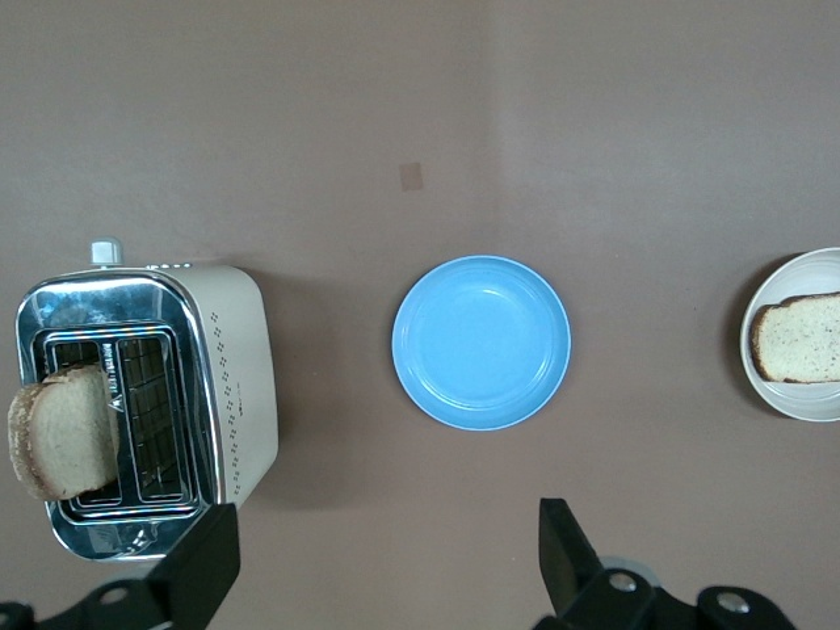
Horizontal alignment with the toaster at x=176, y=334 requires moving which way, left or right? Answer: From what I can see, left.
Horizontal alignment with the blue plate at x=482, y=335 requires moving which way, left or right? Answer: From what I can see, right.
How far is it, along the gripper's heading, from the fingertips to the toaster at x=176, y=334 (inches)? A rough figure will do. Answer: 10 inches ahead.
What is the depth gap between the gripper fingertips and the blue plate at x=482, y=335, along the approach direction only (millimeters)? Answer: That'd be 421 millimeters.
